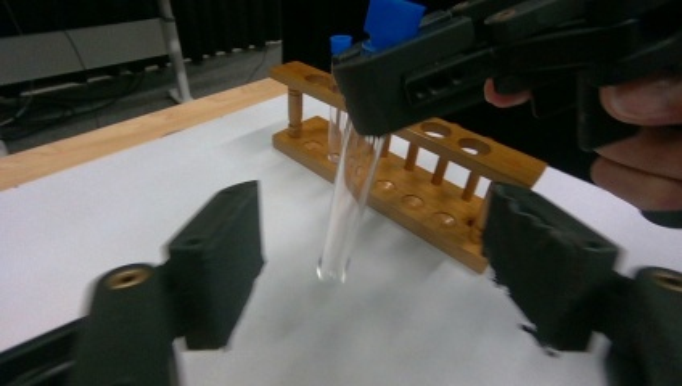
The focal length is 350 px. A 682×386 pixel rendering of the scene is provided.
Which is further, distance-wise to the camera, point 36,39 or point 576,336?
point 36,39

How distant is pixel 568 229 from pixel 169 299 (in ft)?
0.265

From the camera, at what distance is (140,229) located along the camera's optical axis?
10.70 inches

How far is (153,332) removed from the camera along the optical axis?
5.4 cm

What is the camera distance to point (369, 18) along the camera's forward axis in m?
0.103

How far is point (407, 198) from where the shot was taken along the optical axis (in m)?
0.303

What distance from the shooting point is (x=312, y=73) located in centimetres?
31.8

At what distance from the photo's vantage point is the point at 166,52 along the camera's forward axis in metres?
1.597

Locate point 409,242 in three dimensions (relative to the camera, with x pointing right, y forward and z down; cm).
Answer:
(5.5, 28.2, 3.9)

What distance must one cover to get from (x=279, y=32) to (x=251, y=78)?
2.162ft

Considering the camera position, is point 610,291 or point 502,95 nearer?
point 610,291

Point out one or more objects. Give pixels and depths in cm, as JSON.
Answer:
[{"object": "wooden tube rack", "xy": [419, 200], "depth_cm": 30.2}]

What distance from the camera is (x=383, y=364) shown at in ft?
0.674

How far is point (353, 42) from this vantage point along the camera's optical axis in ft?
3.828

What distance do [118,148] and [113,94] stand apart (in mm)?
1701

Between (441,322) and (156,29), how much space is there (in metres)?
1.746

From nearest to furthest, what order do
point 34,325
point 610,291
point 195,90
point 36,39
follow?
point 610,291 < point 34,325 < point 36,39 < point 195,90

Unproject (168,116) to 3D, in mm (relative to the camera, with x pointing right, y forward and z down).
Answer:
(-223, 449, -100)
